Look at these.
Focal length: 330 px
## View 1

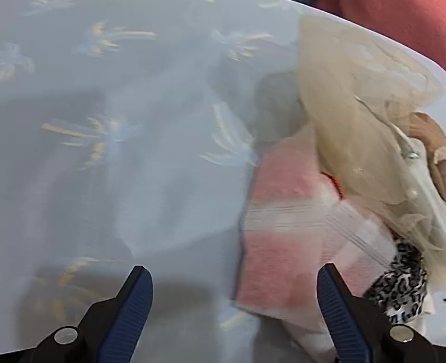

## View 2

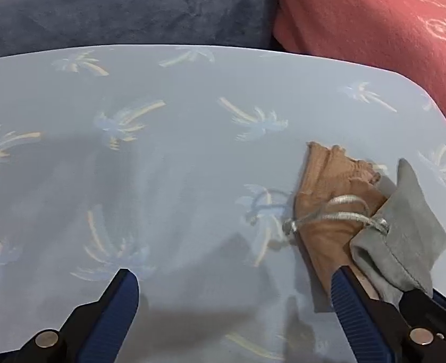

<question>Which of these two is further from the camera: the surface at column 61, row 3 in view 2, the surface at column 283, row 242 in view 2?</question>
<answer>The surface at column 61, row 3 in view 2</answer>
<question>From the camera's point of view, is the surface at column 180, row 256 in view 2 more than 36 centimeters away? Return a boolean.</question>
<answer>False</answer>
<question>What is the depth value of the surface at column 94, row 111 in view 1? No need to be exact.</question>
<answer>Around 17 centimeters</answer>
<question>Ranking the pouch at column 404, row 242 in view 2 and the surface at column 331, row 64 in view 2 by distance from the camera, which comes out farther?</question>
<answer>The surface at column 331, row 64 in view 2</answer>
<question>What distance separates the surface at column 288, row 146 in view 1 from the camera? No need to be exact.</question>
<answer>Around 17 centimeters</answer>
